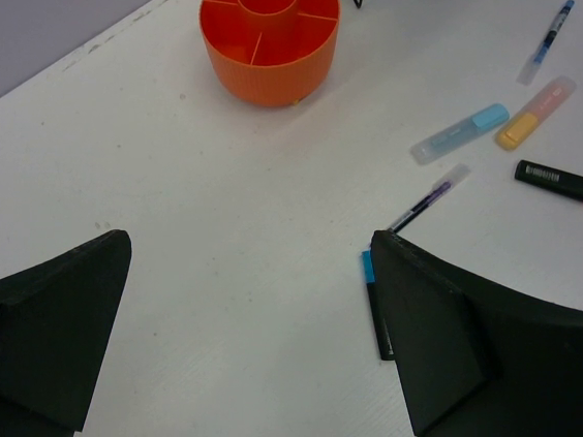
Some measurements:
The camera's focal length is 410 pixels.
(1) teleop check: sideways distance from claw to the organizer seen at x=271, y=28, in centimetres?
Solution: 1.3 cm to the right
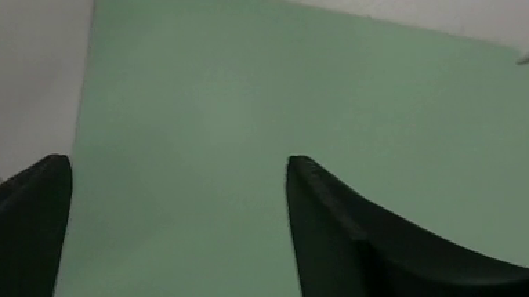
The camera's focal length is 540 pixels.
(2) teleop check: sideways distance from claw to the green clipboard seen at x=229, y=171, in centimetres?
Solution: 2.2 cm to the right
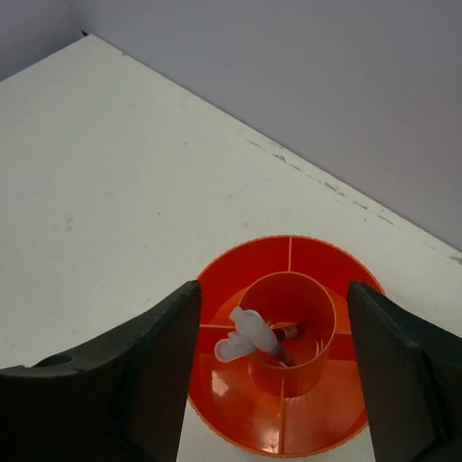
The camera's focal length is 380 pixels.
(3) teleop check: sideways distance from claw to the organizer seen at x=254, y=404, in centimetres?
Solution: 1.5 cm to the left
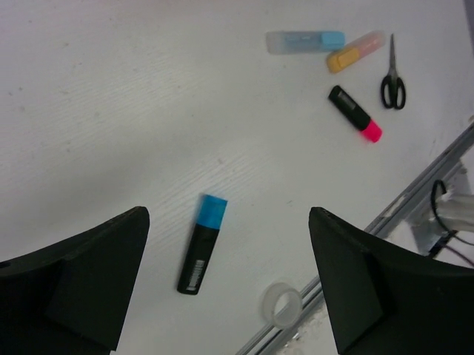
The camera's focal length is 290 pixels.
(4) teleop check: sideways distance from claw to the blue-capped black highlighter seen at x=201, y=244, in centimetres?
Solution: 3.2 cm to the left
